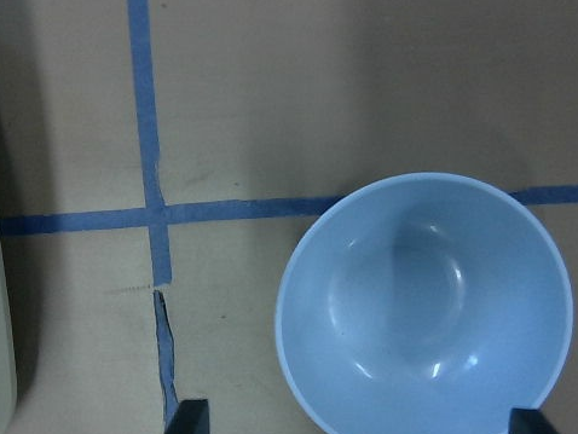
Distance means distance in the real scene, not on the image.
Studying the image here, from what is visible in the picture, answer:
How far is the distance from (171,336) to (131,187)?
0.275ft

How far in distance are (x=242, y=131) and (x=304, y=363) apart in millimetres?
123

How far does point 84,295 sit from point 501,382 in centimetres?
22.2

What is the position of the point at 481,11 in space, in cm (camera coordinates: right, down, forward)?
(9.9, -10.6, 29.1)

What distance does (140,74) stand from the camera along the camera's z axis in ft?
0.96

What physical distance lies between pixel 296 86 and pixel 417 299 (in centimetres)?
12.9

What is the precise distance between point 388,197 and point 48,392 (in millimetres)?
215

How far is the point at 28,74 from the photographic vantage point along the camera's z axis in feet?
0.96

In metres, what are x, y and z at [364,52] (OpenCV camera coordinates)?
(0.039, -0.085, 0.293)

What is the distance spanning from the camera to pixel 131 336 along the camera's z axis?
0.31 metres

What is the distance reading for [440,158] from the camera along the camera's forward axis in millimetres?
300

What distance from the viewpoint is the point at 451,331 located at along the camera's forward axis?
0.974 feet

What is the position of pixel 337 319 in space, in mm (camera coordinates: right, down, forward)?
(26, 55, 295)

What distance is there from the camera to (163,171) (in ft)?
0.98

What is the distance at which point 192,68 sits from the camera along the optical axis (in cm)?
29.3

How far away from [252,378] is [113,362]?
0.08 m

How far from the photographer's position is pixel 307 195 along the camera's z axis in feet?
0.99

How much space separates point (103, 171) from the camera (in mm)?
298
